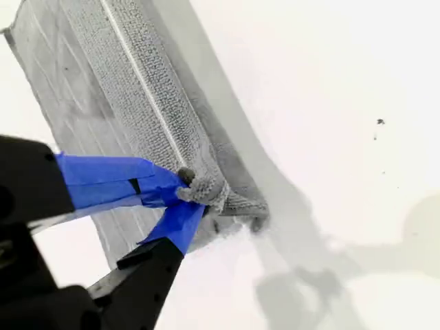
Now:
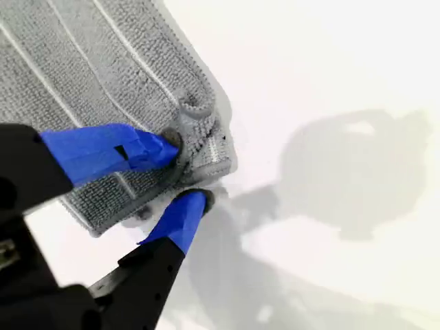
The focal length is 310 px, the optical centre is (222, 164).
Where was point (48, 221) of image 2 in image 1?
[75, 262]
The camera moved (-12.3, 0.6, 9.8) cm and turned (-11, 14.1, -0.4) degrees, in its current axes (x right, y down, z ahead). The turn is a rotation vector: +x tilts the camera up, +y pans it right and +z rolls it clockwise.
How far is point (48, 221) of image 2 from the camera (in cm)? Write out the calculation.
Same point in image 1: (75, 262)
Lens distortion: small
Without the rotation = (75, 262) rotated by (11, -14.1, 0.4) degrees = (-24, 208)
Disparity in x = -24 − 48 = -72 px
Pixels from centre = -24 − 222 = -246 px
Depth = (focal length × move right − pixels from centre × move ahead) ÷ disparity = (310 × (-12.3) − (-246) × 9.8) ÷ (-72) = (-3813 − (-2410.8)) ÷ (-72) = -1402.2 ÷ (-72) = 19.5 cm
